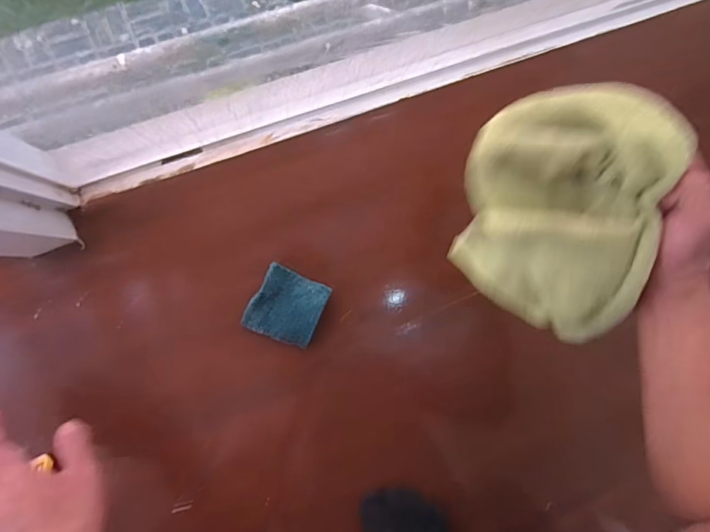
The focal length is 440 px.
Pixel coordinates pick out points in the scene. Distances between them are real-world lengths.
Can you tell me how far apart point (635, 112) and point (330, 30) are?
3.106ft

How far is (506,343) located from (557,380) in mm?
85

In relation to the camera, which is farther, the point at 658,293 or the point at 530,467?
the point at 530,467

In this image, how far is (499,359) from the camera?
2.168 feet

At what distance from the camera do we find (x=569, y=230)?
0.319 m

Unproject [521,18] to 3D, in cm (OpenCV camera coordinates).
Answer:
(19.4, -28.8, 50.6)

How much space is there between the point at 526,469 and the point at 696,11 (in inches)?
25.35

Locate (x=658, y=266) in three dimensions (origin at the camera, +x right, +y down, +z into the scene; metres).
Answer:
(0.225, 0.000, 0.319)

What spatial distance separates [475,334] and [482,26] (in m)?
0.423

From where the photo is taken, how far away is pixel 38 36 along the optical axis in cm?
223.3

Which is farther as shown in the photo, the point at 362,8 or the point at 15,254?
the point at 362,8

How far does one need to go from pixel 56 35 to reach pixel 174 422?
2.475 m

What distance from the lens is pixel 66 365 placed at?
1.548 feet

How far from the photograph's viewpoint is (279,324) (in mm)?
469

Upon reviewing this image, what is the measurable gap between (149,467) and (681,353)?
1.801 feet

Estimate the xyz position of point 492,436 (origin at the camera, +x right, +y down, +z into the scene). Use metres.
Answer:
(0.212, 0.260, 0.668)

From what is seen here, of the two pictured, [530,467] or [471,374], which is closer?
[530,467]

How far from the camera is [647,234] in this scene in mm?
306

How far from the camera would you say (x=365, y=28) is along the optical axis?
108.8 cm

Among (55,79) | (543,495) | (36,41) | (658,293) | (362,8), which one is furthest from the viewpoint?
(36,41)

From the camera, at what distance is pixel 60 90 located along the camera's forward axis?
991 mm

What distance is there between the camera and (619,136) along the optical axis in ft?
0.954

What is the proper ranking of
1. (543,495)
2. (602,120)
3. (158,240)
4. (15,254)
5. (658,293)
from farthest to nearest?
(543,495) > (158,240) > (15,254) > (658,293) > (602,120)
